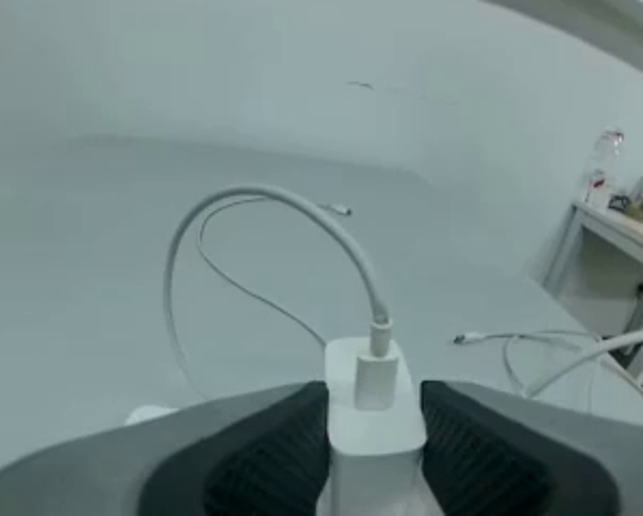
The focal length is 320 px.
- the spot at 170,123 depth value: 0.964 metres
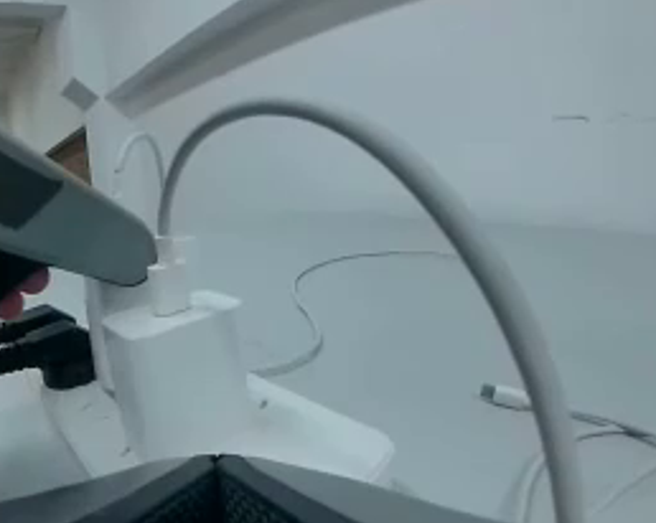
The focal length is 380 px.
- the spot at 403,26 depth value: 1.007 metres
